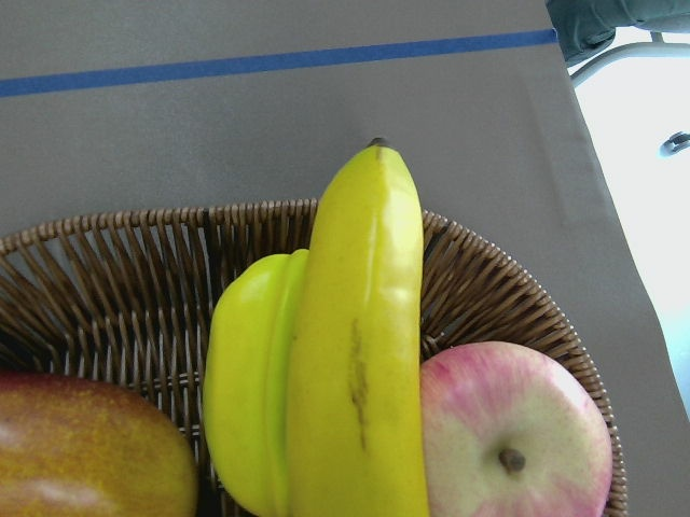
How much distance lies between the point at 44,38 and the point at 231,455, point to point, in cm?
24.2cm
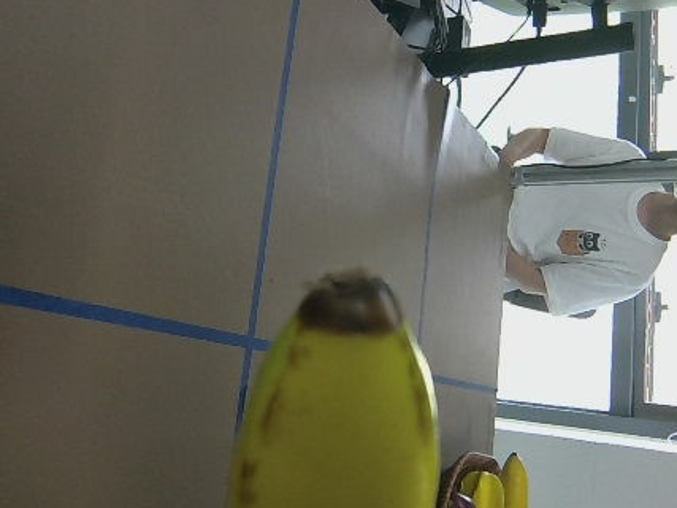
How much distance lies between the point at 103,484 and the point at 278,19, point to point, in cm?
41.3cm
